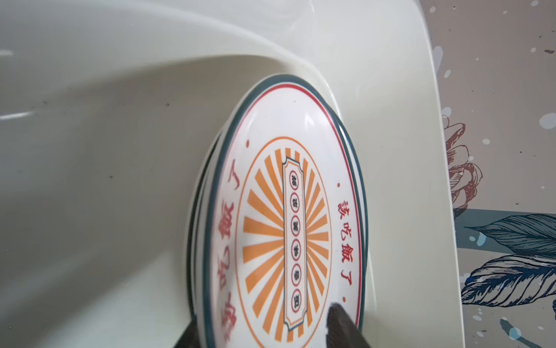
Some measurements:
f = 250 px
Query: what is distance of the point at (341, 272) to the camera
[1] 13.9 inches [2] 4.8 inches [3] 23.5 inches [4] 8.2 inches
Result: 4
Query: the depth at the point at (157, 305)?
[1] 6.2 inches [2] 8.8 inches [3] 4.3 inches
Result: 3
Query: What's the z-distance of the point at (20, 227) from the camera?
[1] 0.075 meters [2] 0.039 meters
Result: 1
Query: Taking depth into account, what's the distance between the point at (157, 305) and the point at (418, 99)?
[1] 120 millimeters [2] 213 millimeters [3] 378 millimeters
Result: 2
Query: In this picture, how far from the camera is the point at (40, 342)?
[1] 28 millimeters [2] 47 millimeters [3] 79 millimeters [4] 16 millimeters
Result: 3
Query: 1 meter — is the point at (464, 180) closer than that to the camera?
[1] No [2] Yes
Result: 2
